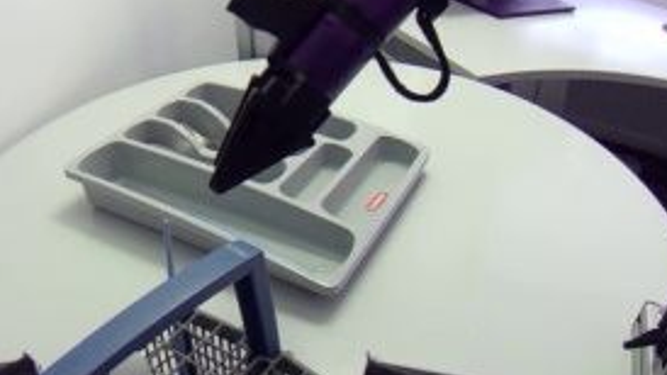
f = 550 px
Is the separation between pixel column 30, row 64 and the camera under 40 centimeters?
No.

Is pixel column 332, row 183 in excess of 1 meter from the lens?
No.

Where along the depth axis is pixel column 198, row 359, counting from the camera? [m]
Roughly 0.32 meters.

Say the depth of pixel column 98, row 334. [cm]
Roughly 20 centimeters.

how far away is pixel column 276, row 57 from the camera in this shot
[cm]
Roughly 36 centimeters.

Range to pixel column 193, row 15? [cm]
Roughly 120 centimeters.

